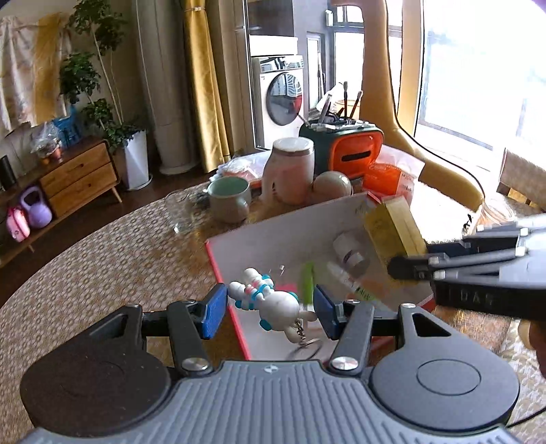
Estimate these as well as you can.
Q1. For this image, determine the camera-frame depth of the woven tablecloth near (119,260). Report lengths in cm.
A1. 46.7

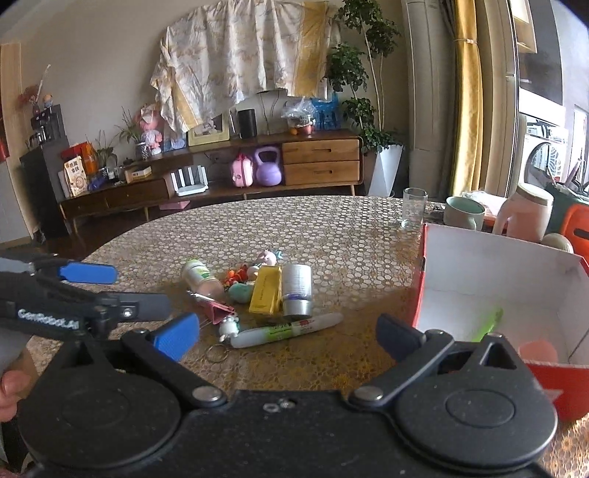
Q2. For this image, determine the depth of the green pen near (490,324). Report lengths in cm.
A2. 28.5

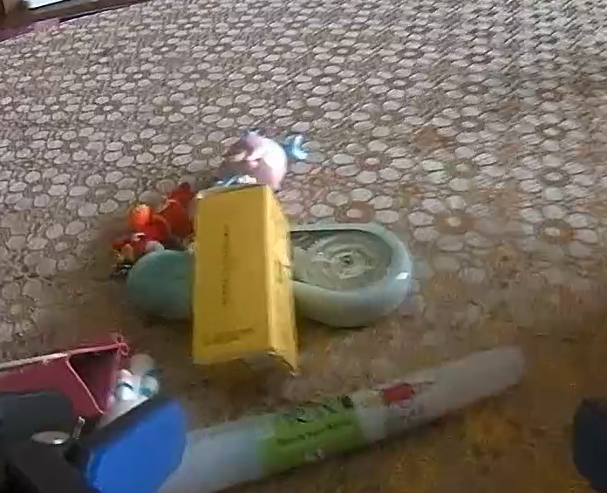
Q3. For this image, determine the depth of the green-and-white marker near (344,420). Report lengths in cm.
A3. 21.3

